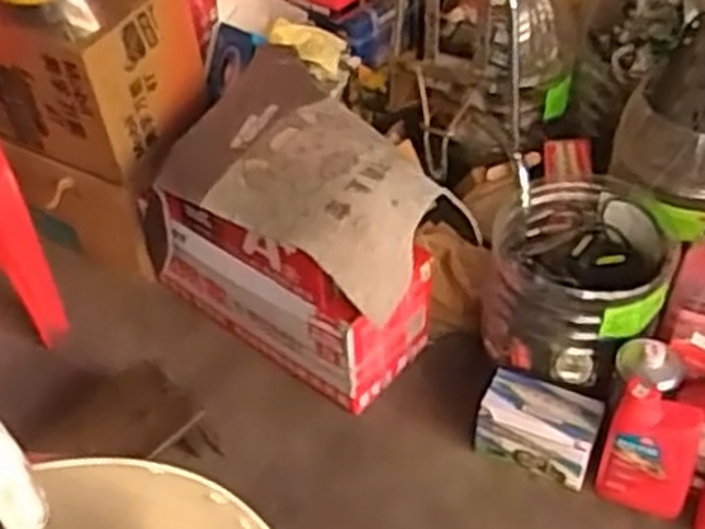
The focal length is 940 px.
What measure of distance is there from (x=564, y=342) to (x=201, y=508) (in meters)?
1.004

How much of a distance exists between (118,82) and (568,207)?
0.750 meters

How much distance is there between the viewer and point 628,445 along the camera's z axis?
51.91 inches

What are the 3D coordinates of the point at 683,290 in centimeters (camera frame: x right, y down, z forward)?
(49.2, 3.9, 144.7)

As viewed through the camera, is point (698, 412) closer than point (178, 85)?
Yes

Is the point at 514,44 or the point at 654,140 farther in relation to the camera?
the point at 514,44

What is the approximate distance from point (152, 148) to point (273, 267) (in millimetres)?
371

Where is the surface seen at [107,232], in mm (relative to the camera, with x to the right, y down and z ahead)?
(-457, -59, 1717)

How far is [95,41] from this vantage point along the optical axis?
4.647 ft

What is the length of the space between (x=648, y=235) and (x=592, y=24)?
53.0cm

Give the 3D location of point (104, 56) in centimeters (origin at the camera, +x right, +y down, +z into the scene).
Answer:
(-39.0, -32.8, 145.0)

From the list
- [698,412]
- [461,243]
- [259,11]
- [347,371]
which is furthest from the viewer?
[259,11]

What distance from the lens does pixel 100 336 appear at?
5.613ft

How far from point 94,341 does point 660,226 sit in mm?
993

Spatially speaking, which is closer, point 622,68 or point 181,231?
point 181,231

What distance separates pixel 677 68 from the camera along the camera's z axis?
148.1cm

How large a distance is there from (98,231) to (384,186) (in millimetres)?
628

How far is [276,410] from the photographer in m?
1.572

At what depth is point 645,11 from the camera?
171.7cm

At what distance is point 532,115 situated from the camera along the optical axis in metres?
1.753

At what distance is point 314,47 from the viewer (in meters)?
1.692

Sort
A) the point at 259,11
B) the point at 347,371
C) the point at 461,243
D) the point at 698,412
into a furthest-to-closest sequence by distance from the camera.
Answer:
the point at 259,11, the point at 461,243, the point at 347,371, the point at 698,412

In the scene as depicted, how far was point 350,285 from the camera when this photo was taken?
4.319ft
